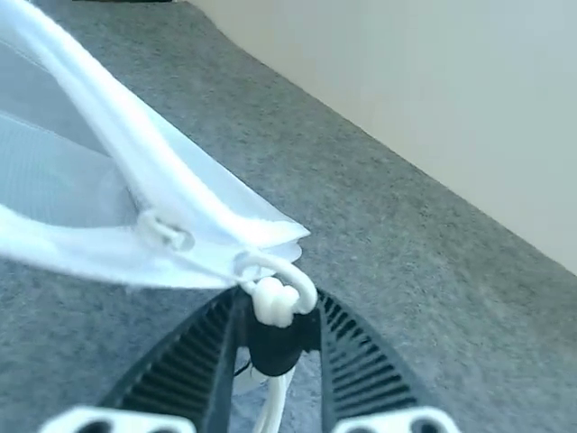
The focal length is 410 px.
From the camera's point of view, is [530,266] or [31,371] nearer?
[31,371]

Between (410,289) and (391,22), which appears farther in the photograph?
(391,22)

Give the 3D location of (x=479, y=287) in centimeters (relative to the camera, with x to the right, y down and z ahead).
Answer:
(13.8, 5.4, 31.5)

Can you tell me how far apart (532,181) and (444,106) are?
107 millimetres

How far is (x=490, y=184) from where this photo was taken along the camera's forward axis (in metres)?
0.394

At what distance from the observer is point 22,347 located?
0.602ft

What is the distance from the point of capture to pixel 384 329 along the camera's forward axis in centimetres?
25.4

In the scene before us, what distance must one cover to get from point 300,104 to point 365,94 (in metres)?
0.075

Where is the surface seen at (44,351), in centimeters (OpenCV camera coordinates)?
(-11.6, 6.1, 18.5)

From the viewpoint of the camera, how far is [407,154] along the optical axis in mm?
442

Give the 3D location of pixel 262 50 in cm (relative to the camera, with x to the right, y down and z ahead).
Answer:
(-4.9, -21.9, 53.9)

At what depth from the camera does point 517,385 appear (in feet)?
0.824

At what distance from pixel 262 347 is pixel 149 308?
0.124 metres

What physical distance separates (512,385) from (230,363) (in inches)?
8.71

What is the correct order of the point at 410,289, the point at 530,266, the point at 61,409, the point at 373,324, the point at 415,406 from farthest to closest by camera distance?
the point at 530,266
the point at 410,289
the point at 373,324
the point at 61,409
the point at 415,406

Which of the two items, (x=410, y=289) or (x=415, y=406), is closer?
(x=415, y=406)

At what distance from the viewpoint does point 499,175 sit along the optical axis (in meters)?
0.387

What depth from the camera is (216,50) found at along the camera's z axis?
0.525 meters

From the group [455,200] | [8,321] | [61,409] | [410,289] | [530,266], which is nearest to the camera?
[61,409]

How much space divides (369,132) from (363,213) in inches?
6.12

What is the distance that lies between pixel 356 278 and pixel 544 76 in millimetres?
236

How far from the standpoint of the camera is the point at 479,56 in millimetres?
366

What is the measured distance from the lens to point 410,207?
0.372 m
